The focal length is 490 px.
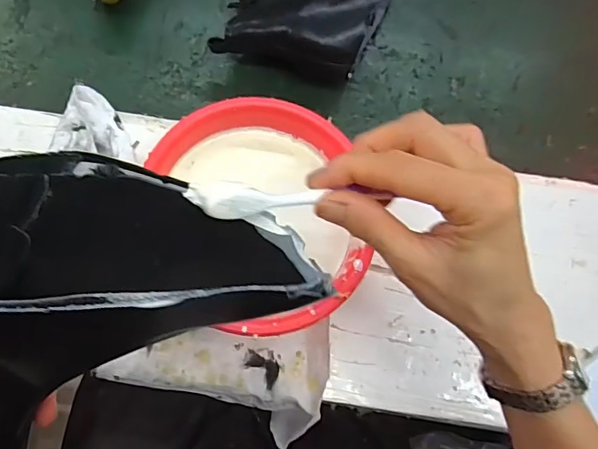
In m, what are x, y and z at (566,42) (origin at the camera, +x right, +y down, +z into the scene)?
(0.308, -0.215, 0.642)

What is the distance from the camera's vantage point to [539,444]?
0.300 meters

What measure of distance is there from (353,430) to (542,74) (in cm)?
44.7

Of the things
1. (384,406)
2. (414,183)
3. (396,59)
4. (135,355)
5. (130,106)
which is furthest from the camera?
(396,59)

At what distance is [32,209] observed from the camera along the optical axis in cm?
22.3

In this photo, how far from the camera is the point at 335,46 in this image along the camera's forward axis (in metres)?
0.488

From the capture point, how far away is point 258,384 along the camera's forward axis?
434 mm

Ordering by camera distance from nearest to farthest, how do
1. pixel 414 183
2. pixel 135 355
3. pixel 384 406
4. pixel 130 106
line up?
pixel 414 183 → pixel 135 355 → pixel 384 406 → pixel 130 106

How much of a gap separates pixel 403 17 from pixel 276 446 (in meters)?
0.487

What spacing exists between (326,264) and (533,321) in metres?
0.177

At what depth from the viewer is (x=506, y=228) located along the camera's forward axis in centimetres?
25.3

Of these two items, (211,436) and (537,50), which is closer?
(211,436)

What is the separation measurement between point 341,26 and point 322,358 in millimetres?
311

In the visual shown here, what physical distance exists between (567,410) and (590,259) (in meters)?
0.274

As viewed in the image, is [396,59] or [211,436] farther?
[396,59]

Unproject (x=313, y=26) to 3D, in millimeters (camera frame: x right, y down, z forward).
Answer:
(9, -191, 485)

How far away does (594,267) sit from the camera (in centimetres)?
52.4

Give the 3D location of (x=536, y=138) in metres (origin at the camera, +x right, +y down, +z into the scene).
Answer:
(0.250, -0.094, 0.583)

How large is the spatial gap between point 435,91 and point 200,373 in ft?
1.288

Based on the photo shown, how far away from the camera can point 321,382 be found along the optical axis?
1.428 feet

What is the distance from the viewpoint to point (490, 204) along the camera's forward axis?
0.819 ft

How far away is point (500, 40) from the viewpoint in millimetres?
610

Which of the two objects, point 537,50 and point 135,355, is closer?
point 135,355
